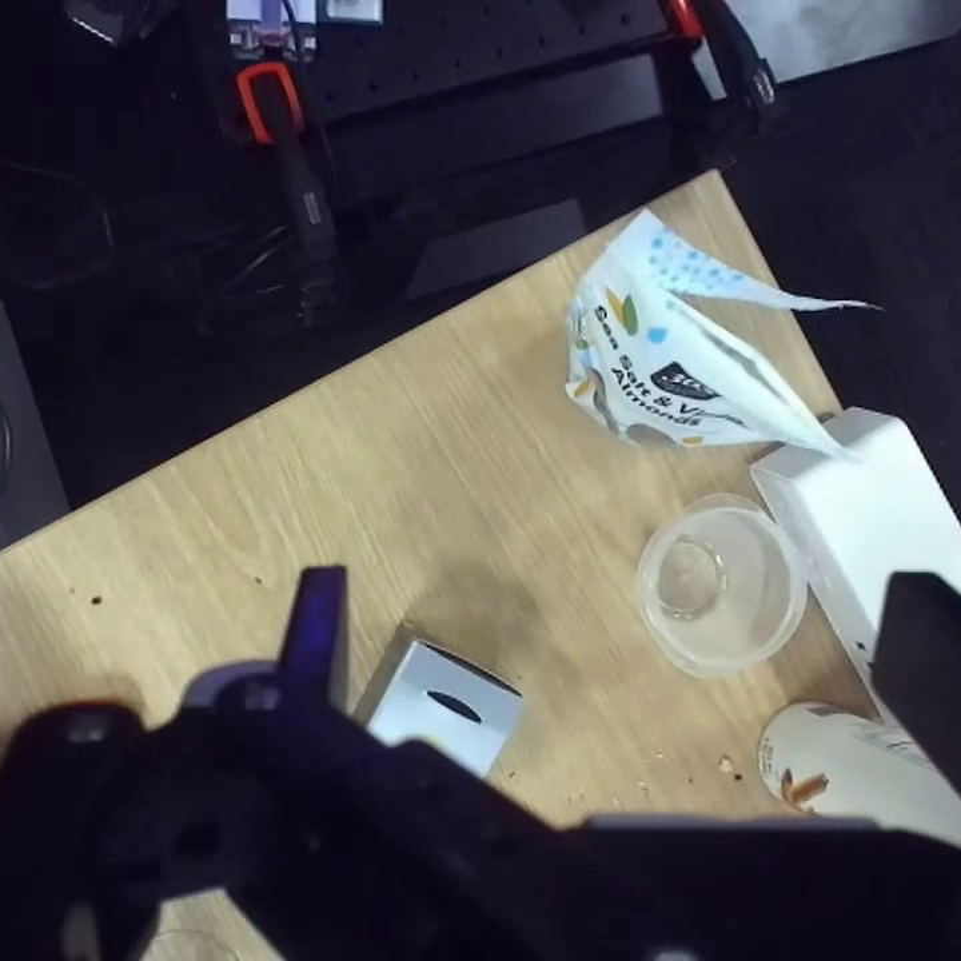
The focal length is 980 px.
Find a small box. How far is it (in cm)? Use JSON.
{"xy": [434, 698], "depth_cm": 50.8}
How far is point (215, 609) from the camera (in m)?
0.57
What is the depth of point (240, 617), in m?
0.57
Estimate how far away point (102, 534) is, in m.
0.56
